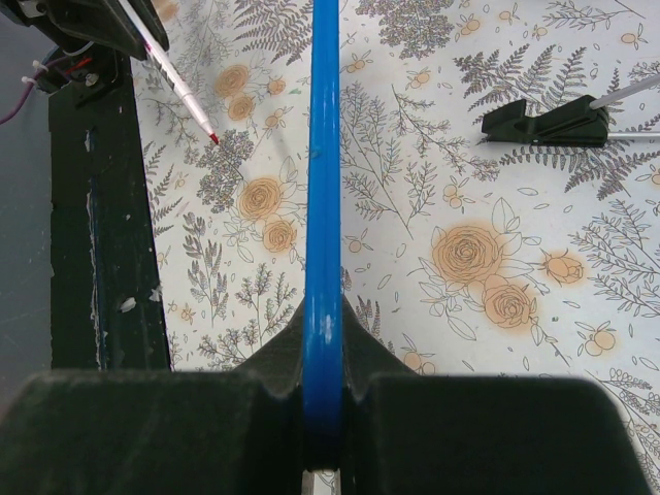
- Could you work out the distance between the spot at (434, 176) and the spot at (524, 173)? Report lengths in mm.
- Approximately 59 millimetres
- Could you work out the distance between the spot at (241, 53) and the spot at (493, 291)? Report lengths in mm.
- Approximately 337 millimetres
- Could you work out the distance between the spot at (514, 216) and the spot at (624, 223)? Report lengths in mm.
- Approximately 60 millimetres
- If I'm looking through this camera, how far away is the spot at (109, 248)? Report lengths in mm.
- Approximately 381 millimetres
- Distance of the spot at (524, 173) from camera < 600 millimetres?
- Yes
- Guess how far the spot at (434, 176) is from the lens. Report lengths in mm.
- Approximately 289 millimetres
